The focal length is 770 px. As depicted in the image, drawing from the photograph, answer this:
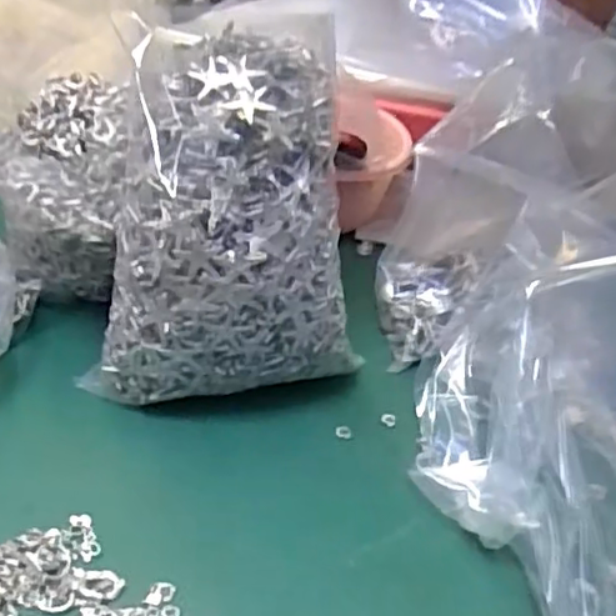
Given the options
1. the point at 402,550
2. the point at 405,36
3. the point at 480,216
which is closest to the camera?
the point at 402,550

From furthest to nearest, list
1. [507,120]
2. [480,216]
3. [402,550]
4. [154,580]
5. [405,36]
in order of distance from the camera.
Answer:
[405,36], [480,216], [507,120], [402,550], [154,580]

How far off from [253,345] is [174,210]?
9.8cm

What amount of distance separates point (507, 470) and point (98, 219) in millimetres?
295

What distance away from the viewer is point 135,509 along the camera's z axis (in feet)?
1.464

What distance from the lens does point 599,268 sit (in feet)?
1.801

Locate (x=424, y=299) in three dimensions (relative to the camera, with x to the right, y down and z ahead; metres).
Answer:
(0.087, -0.007, 0.597)

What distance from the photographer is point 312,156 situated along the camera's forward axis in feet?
1.474

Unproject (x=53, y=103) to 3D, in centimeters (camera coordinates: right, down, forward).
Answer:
(-17.6, -14.2, 51.3)

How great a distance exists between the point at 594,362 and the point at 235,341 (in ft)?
0.898

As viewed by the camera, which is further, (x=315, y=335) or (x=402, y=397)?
(x=402, y=397)

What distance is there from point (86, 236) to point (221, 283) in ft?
0.366

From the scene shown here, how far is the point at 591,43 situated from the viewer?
84.2 centimetres

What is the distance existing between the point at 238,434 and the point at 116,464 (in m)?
0.086

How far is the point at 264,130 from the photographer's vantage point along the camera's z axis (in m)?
0.427

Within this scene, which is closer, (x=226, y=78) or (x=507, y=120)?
(x=226, y=78)

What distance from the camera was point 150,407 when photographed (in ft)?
1.661

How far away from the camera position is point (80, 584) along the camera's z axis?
400 millimetres

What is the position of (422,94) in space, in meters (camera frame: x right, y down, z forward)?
(0.107, -0.202, 0.745)

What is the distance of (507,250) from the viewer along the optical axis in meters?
0.573

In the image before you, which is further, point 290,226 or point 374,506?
point 374,506

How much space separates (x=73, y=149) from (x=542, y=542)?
0.376 metres

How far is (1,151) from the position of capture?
1.681 feet
